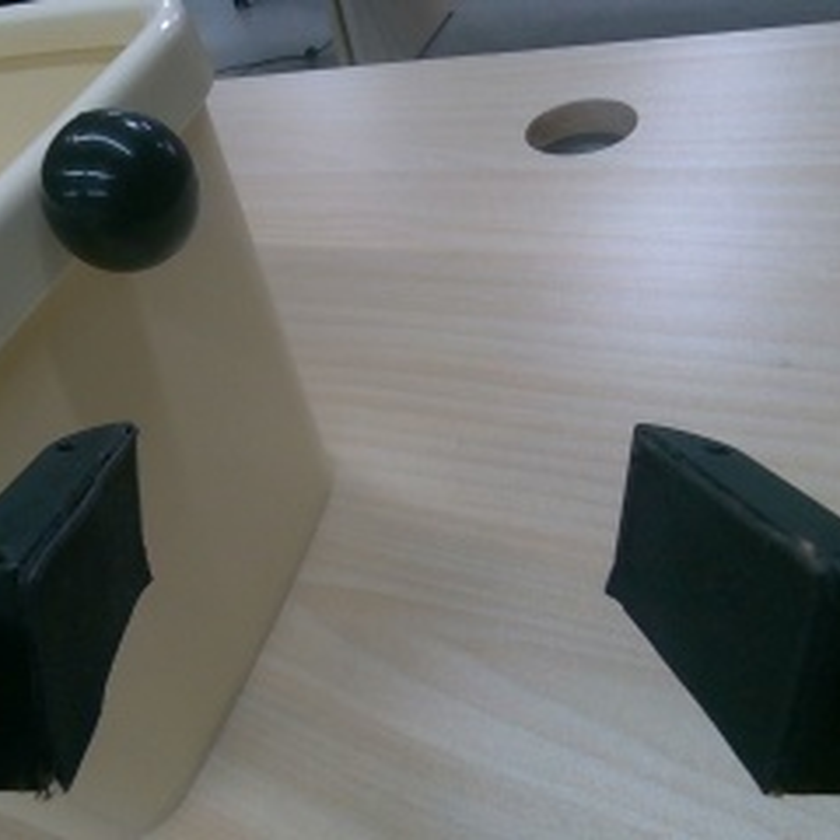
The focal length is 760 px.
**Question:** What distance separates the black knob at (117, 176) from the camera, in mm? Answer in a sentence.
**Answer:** The camera is separated from the black knob at (117, 176) by 117 mm.

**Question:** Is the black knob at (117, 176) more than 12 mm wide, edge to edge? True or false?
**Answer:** True

